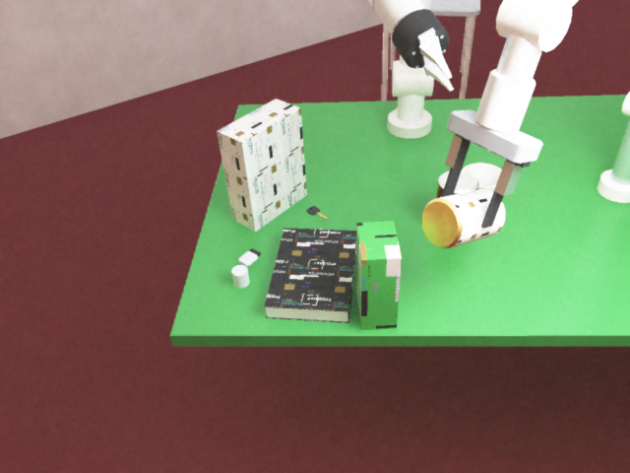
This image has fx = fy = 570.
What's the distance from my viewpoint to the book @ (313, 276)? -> 39.0 in.
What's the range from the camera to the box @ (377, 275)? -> Estimated at 33.4 in.
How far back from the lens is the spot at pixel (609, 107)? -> I'd estimate 56.9 in.
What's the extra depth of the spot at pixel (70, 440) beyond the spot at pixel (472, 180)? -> Around 18.0 in, I think.
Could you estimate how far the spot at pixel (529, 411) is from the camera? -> 59.1 in.
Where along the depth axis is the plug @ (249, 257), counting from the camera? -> It's about 41.8 in away.
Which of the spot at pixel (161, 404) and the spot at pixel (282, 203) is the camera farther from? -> The spot at pixel (161, 404) is farther.
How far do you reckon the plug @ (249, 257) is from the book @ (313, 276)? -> Roughly 5.6 in in a straight line.
